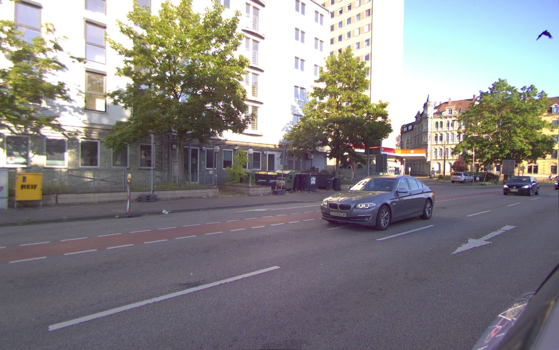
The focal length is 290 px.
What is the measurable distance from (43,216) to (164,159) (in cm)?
1084

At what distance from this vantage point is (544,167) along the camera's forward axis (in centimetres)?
6878

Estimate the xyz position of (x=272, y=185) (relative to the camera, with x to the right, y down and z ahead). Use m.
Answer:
(-0.23, 0.83, 18.67)

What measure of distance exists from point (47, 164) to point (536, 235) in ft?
67.8

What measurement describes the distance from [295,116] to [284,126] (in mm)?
4205

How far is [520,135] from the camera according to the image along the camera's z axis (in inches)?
1707

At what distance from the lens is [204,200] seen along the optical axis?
1429 cm

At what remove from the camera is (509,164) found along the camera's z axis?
41.9 meters

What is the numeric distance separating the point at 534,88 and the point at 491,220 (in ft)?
167

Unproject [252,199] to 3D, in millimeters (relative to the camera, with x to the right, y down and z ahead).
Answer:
(-1237, 1424, 15140)

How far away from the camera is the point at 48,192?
11764mm

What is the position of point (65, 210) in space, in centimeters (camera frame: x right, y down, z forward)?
(-765, 135, 1054)

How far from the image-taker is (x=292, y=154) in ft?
93.6

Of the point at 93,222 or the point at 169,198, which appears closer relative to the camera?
the point at 93,222

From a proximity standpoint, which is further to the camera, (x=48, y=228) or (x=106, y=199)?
(x=106, y=199)

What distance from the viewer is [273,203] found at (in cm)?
1480

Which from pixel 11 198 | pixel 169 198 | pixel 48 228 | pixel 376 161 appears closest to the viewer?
pixel 48 228

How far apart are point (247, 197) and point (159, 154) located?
7737 millimetres

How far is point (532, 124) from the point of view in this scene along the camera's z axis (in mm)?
45434

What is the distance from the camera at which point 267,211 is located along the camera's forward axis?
11.5 meters

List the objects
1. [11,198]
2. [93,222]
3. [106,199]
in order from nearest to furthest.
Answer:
[93,222] → [11,198] → [106,199]

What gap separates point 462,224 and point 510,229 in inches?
43.1
